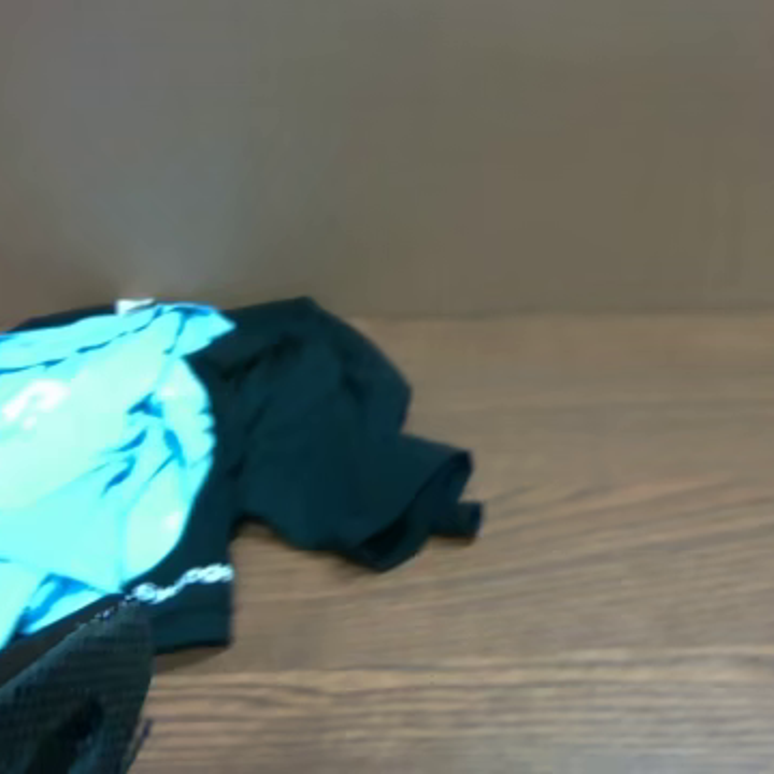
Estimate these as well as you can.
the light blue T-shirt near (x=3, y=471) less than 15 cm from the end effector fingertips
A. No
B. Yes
A
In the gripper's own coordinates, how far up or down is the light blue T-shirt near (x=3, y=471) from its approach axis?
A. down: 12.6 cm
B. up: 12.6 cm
A
